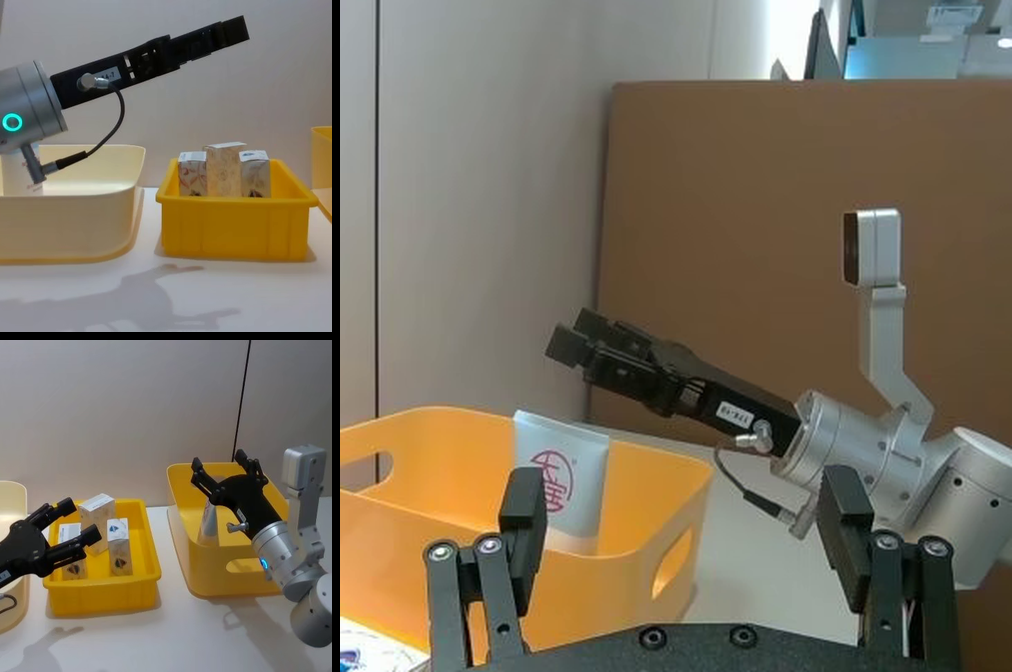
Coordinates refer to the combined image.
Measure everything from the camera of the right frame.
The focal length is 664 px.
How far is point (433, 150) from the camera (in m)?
0.638
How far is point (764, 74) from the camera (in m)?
1.879
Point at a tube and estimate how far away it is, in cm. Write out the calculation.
Pixel: (564, 483)
Edge pixels: (551, 531), (563, 421)
Apparent size = sqrt((563 - 551)**2 + (531 - 421)**2) = 111 px
True size ~ 6.8 cm
Distance = focal length * true size / apparent size = 664 * 6.8 / 111 = 40.7 cm
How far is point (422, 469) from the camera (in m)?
0.624
